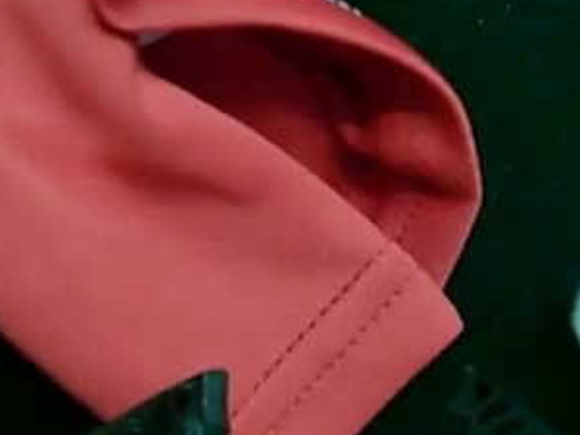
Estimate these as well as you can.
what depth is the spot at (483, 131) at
180 mm

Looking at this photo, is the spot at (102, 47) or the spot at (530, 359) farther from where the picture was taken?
the spot at (530, 359)

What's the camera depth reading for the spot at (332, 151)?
167 mm

